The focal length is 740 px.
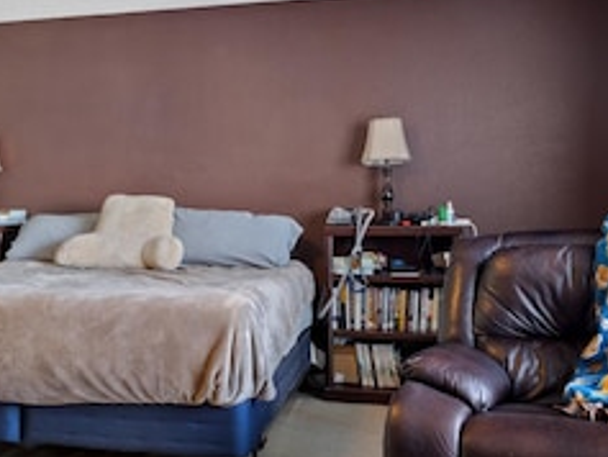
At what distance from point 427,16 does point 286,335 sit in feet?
7.39

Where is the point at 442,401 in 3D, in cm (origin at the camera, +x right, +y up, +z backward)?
(38, -49, -222)

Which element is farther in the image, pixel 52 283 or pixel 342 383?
pixel 342 383

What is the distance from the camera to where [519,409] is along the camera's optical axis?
2345mm

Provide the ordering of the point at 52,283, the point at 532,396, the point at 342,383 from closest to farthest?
the point at 532,396 < the point at 52,283 < the point at 342,383

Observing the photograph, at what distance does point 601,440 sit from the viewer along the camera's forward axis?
2.04 meters

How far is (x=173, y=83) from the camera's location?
4699mm

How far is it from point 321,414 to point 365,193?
4.56 ft

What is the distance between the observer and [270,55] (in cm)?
464

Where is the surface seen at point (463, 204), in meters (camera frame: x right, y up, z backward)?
(0.90, 0.15, -4.58)

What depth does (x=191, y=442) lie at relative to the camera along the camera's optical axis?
272cm

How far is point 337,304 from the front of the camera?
172 inches

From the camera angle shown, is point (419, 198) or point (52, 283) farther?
point (419, 198)

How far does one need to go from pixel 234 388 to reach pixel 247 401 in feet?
0.42

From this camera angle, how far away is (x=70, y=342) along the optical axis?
2.67 m

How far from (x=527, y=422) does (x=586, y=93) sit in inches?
112

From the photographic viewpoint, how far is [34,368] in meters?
2.67

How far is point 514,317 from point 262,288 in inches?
41.3

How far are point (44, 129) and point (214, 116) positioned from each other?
3.90 ft

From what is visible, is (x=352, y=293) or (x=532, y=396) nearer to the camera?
(x=532, y=396)

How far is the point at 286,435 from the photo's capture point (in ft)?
11.7

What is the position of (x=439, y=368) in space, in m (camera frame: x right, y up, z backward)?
(0.39, -0.42, -2.35)

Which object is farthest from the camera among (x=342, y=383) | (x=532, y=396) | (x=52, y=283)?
(x=342, y=383)
